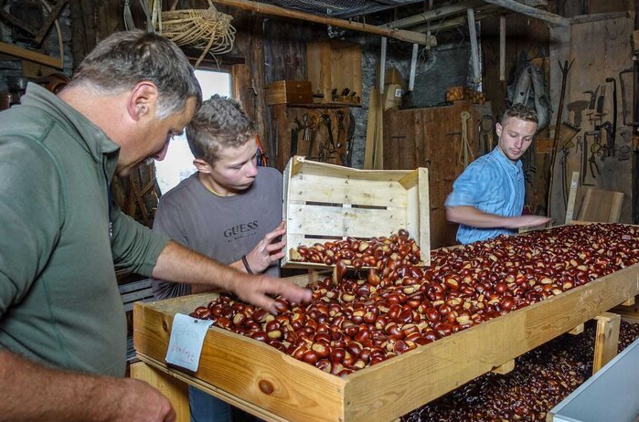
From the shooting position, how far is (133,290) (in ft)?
12.4

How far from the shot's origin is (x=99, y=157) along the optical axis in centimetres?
142

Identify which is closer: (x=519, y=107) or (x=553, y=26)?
(x=519, y=107)

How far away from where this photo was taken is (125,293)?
12.3 ft

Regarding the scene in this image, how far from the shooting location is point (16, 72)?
4246 millimetres

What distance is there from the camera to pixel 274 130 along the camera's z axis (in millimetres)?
6235

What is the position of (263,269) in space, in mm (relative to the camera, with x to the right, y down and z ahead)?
(-263, 279, 2518)

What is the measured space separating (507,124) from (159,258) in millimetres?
2742

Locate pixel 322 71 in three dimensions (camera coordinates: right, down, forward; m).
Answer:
(0.04, -1.78, 6.72)

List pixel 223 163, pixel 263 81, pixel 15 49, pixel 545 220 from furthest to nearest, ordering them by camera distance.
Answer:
1. pixel 263 81
2. pixel 15 49
3. pixel 545 220
4. pixel 223 163

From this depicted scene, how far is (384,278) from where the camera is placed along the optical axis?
2.31 metres

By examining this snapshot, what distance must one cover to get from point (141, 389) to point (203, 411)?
4.70ft

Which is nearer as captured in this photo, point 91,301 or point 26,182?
point 26,182

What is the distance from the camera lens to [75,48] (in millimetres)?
4587

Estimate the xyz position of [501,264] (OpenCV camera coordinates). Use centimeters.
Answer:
(92, 27, 265)

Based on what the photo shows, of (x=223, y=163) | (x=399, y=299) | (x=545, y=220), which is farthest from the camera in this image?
(x=545, y=220)

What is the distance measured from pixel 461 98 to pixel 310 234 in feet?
15.8

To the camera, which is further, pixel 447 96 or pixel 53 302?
pixel 447 96

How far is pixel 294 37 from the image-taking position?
261 inches

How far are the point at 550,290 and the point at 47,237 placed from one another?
6.37 feet

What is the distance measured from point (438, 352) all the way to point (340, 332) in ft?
1.05

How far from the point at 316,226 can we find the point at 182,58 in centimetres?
112

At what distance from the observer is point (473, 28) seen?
608 cm
